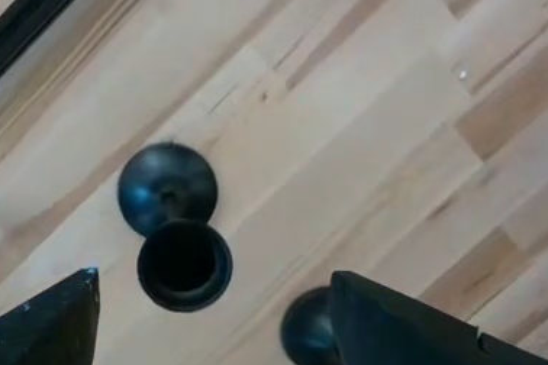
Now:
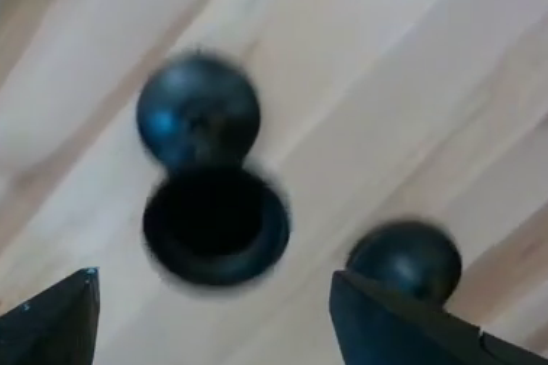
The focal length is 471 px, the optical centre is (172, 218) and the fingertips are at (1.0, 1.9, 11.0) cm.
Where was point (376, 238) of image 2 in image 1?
[304, 300]
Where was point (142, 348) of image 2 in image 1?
out of view
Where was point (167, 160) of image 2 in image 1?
[140, 224]
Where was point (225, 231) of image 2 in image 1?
[189, 271]
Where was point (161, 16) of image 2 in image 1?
[143, 113]
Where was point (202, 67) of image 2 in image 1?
[174, 153]
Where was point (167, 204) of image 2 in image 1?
[153, 250]
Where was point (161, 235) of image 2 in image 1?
[147, 270]
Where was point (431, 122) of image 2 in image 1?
[347, 210]
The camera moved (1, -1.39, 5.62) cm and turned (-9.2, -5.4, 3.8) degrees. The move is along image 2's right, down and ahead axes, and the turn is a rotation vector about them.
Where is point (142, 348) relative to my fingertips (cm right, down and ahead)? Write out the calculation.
Same point in image 1: out of view, so can't triangulate
Depth ≈ 31.8 cm
Right of the camera = (x − centre x) × depth ÷ focal length = (142 − 172) × 31.8 ÷ 471 = -2.0 cm
Down from the camera = (y − centre y) × depth ÷ focal length = (348 − 218) × 31.8 ÷ 471 = 8.8 cm
From the fingertips = (right, down, depth) − fingertips = (-2.0, 8.8, 31.8) − (1.0, 1.9, 11.0) = (-3.0, 6.9, 20.8) cm
Between the fingers? no
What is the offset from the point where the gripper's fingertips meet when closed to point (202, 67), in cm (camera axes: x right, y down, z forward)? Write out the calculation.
Same point in image 1: (174, 153)
Lens distortion: small
Without the rotation = (174, 153) rotated by (9.2, 5.4, -3.8) degrees = (212, 72)
Shift in x = 212 − 202 = 10 px
Pixels from centre = 212 − 172 = 40 px
Depth = (focal length × move right − pixels from centre × move ahead) ÷ shift = (471 × 1 − 40 × 5.62) ÷ 10 = (471 − 224.8) ÷ 10 = 246.2 ÷ 10 = 24.6 cm
Right of the camera = (x − centre x) × depth ÷ focal length = (202 − 172) × 24.6 ÷ 471 = 1.6 cm
Down from the camera = (y − centre y) × depth ÷ focal length = (67 − 218) × 24.6 ÷ 471 = -7.9 cm
From the fingertips = (right, down, depth) − fingertips = (1.6, -7.9, 24.6) − (1.0, 1.9, 11.0) = (0.6, -9.8, 13.6) cm
Between the fingers? no
